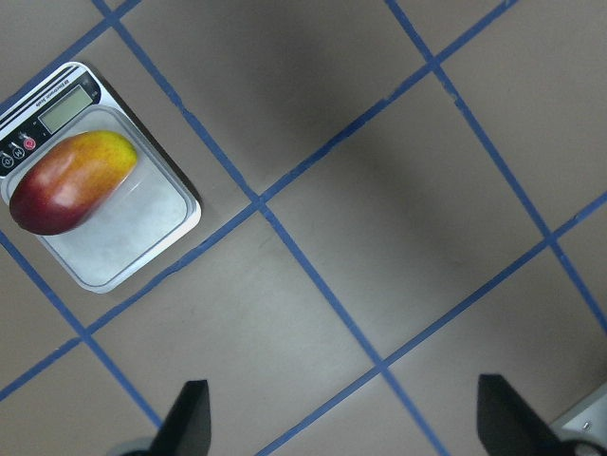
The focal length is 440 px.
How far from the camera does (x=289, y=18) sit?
461 millimetres

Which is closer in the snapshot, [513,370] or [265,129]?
[265,129]

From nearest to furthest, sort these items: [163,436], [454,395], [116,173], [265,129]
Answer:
1. [163,436]
2. [116,173]
3. [265,129]
4. [454,395]

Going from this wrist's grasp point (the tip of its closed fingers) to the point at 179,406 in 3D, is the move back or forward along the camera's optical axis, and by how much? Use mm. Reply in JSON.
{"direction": "back", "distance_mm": 33}

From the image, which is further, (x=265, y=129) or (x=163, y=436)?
(x=265, y=129)

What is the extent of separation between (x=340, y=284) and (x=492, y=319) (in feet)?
0.604

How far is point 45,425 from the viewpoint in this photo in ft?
1.639

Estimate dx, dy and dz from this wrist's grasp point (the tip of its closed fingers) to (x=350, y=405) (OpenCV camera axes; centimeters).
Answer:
(4.0, 14.8, 35.7)

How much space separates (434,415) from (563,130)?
1.182 feet

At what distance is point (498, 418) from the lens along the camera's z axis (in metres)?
0.128

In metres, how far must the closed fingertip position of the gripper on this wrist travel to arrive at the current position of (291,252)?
0.335

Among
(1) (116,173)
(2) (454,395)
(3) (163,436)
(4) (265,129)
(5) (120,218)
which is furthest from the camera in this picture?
(2) (454,395)

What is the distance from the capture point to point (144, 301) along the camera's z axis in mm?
489

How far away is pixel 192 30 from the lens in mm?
458

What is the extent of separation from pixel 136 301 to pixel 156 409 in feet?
0.424

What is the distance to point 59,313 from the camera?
0.485m

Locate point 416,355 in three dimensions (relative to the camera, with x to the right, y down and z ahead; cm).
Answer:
(13.0, 14.7, 51.4)

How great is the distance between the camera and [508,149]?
491mm

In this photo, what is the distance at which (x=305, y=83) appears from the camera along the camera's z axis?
471 millimetres

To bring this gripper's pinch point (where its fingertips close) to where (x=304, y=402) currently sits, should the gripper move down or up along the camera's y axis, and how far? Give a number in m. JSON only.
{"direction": "down", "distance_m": 0.144}

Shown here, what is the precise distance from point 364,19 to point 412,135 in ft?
0.433

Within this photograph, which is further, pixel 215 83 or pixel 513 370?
pixel 513 370

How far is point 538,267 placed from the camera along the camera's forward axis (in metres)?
0.510

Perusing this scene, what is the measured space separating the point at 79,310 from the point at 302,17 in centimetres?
39.8

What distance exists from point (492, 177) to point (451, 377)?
0.238 metres

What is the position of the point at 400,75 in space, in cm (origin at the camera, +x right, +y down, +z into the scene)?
(10.2, -16.6, 47.5)

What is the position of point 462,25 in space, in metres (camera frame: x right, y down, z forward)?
(0.168, -0.220, 0.472)
